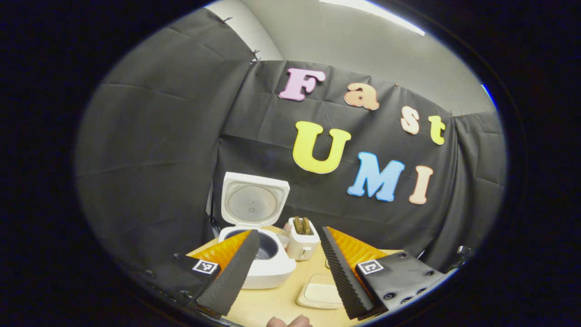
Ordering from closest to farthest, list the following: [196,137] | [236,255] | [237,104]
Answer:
[236,255]
[196,137]
[237,104]

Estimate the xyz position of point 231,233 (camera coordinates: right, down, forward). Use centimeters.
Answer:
(-25.1, 32.1, 51.5)

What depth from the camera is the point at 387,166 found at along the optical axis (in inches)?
30.95

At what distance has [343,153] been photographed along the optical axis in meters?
0.856

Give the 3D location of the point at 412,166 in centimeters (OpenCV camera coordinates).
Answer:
(84.1, 0.6, 74.5)

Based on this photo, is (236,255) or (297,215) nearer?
(236,255)

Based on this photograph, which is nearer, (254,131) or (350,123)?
(350,123)

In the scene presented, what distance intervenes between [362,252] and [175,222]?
3.370 ft

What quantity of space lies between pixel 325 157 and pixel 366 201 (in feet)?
1.418

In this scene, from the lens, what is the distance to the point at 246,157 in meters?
0.953

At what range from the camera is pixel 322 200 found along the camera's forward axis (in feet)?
2.939

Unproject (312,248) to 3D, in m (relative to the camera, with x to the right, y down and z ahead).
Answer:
(0.097, 0.435, 0.567)

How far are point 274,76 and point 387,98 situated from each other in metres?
0.897

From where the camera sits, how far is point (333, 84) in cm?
86.7

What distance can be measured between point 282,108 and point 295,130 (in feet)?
0.690

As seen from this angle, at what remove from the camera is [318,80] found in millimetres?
880

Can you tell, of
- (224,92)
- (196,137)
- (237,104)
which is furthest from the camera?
(237,104)

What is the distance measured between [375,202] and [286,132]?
2.603 ft

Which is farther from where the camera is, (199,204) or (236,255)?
(199,204)

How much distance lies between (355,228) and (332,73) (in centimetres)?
132.4

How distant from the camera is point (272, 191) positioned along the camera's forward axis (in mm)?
558

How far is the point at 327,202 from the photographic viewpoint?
0.890 metres

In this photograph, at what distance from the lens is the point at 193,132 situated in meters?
0.705
